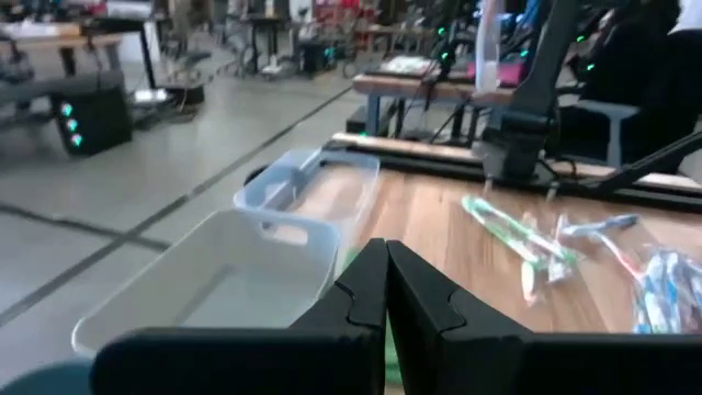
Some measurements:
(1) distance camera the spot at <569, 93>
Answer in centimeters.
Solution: about 172.9 cm
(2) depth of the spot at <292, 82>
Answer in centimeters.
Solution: about 586.9 cm
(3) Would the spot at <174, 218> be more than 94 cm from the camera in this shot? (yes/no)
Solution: yes
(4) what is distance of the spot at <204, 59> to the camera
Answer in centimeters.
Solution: about 574.5 cm
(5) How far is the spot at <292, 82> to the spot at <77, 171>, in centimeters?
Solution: about 380.9 cm
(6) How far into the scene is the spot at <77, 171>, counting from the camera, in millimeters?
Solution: about 2649 mm
